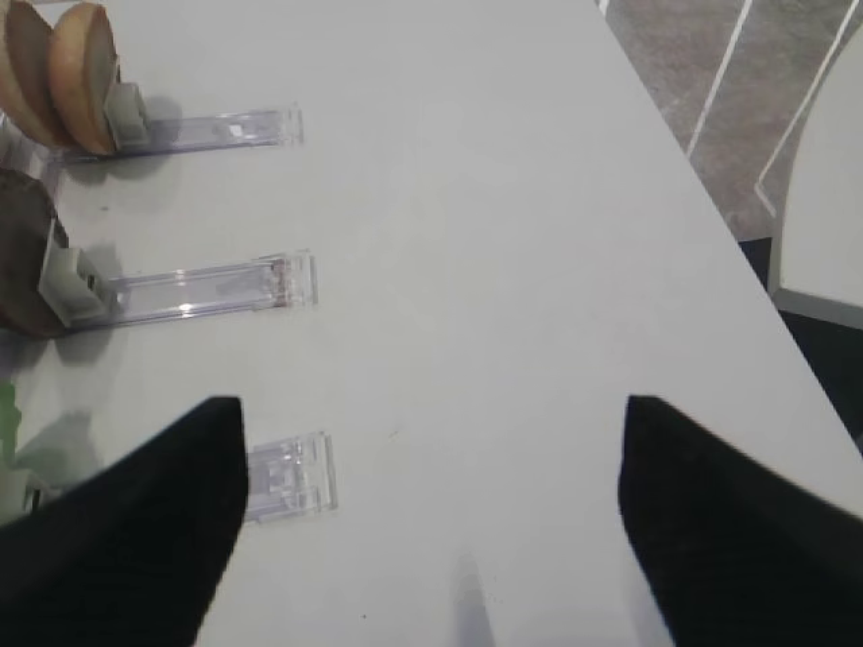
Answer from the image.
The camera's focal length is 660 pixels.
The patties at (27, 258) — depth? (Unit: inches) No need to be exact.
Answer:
The depth is 13 in.
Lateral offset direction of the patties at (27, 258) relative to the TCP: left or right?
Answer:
Pretty sure it's left.
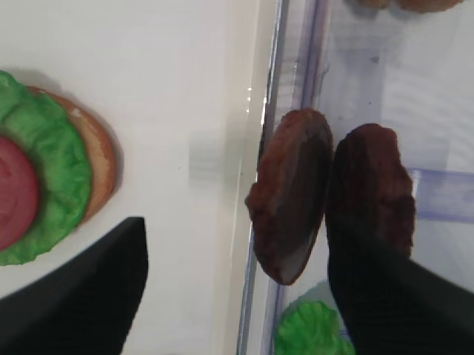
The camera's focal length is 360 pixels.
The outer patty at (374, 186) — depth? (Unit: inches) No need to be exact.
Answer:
The depth is 6 in.
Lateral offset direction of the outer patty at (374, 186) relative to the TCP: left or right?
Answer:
Pretty sure it's right.
